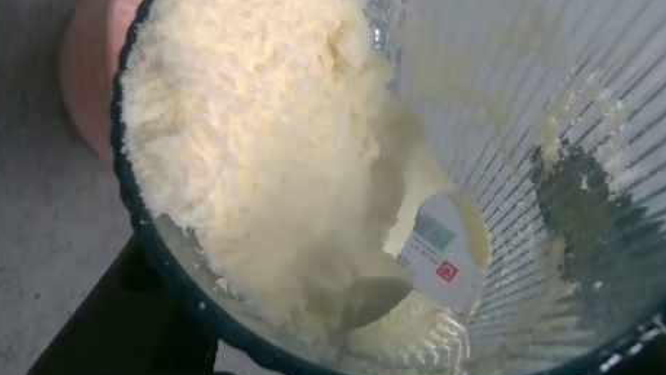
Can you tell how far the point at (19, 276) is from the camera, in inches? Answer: I'd estimate 10.2 in.
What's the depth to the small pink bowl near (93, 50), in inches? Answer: Maybe 9.4 in.
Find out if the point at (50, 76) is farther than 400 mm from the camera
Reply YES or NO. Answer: NO
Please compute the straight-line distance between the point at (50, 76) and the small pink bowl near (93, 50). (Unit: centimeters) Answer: Around 6.5 cm, point to point.
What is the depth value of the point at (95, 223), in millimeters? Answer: It's 308 mm away.
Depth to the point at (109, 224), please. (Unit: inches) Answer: Looks like 12.6 in.
